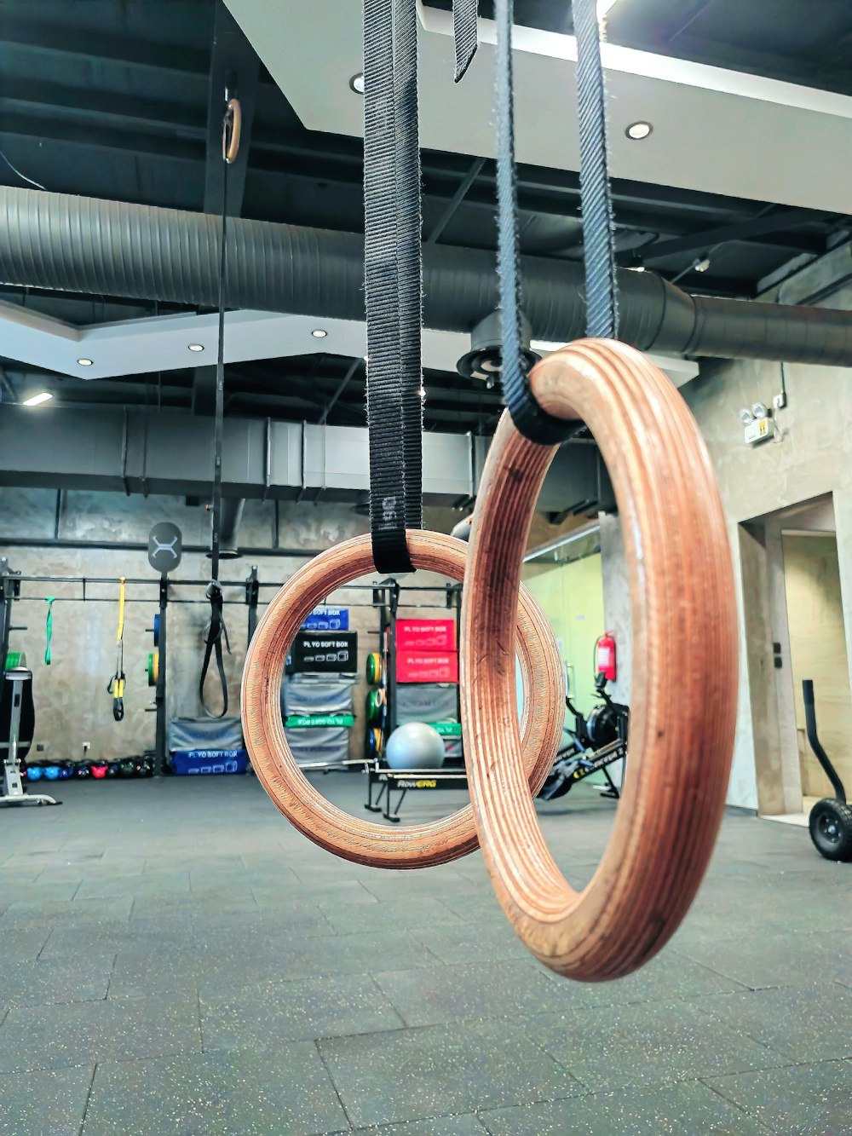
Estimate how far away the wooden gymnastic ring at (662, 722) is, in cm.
34.4
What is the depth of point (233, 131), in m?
2.634
